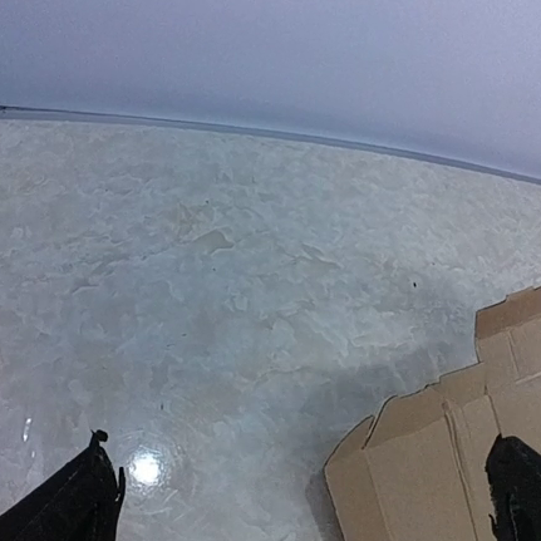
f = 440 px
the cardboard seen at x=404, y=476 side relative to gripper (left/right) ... Right
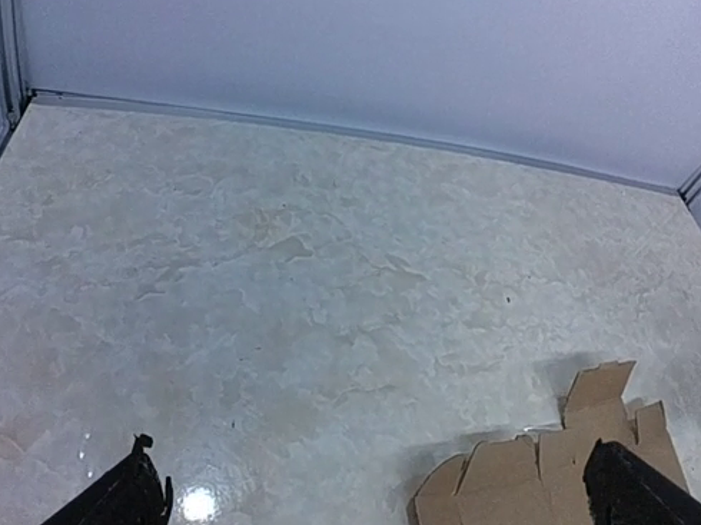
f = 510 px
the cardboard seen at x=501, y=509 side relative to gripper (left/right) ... Right
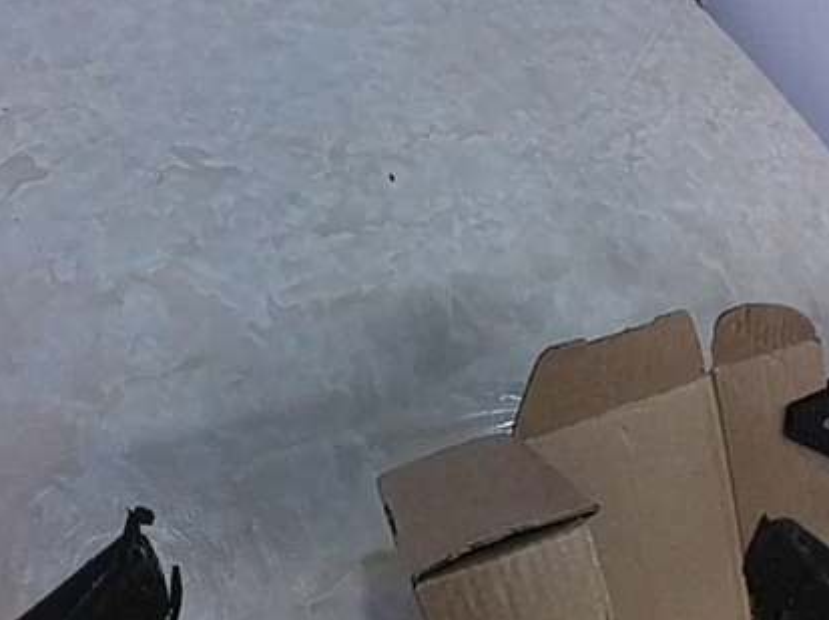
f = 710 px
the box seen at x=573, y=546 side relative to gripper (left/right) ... Right
